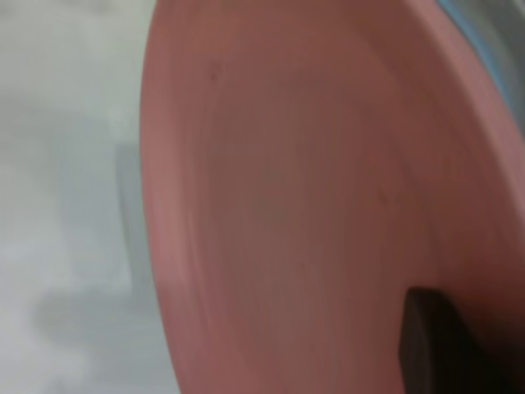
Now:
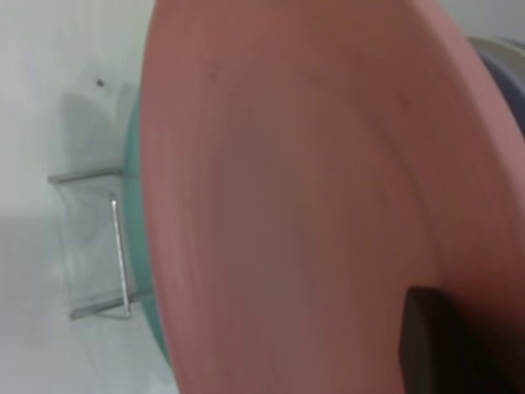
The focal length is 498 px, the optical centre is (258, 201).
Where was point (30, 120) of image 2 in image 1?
[115, 127]
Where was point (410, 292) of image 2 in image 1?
on the gripper
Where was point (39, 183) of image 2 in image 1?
[137, 178]
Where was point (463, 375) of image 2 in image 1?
on the gripper
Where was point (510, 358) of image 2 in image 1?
on the gripper
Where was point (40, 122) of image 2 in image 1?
[123, 127]
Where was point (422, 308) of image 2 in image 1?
on the gripper
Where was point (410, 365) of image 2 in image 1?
on the gripper
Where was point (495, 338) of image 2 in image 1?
on the gripper
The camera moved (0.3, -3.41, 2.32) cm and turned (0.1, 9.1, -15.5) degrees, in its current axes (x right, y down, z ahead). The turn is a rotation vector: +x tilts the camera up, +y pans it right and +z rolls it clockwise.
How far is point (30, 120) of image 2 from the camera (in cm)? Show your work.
Same point in image 1: (115, 127)
Lens distortion: small
Corrected for the turn = (115, 127) rotated by (-0.1, -9.1, 15.5) degrees = (53, 75)
Disparity in y = 75 - 120 = -45 px
Pixels from centre = 75 - 201 = -126 px
Depth = (focal length × move down - pixels from centre × move ahead) / disparity = (498 × (-3.41) - (-126) × 2.32) / (-45) = (-1698.18 - (-292.32)) / (-45) = -1405.86 / (-45) = 31.2 cm
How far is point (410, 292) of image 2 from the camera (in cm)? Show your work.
Same point in image 1: it moves with the camera, so can't triangulate
Depth by eye ≈ 12.4 cm
